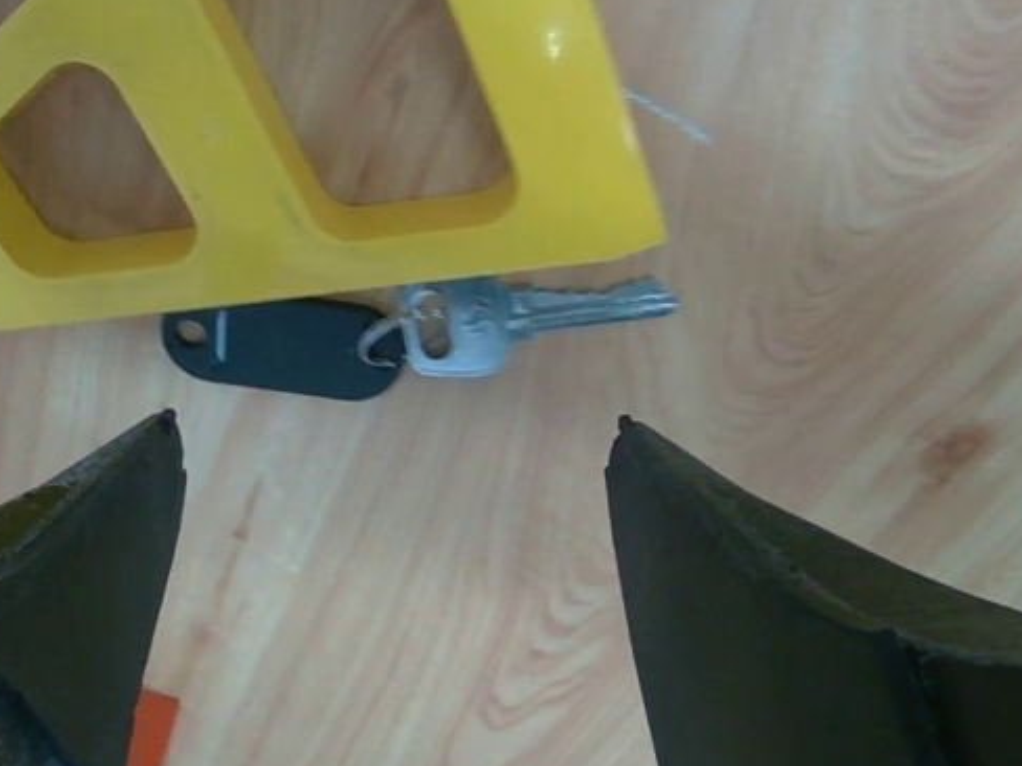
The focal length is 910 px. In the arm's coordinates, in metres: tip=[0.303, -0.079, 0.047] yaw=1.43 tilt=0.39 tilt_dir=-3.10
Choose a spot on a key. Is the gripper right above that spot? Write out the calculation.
Key: pixel (470, 319)
Going straight down, the gripper lands at: (409, 330)
Error right in the picture ≈ 0.012 m
Error up in the picture ≈ 0.004 m
Picture right, in the arm's axes = (cos(yaw), sin(yaw)) = (cos(1.43), sin(1.43)) = (0.140, 0.990)
Picture up, in the arm's axes = (-sin(yaw), cos(yaw)) = (-0.990, 0.140)
Move = error right × picture right + error up × picture up = 0.012 × (0.140, 0.990) + 0.004 × (-0.990, 0.140) = (-0.002, 0.012) m
Goal = tip + move = (0.303, -0.079) + (-0.002, 0.012) = (0.301, -0.067) m
Length of the move = √((-0.002)² + 0.012²) = 0.012 m
Lined up (within 0.02 m)? 0.012 < 0.02, so yes
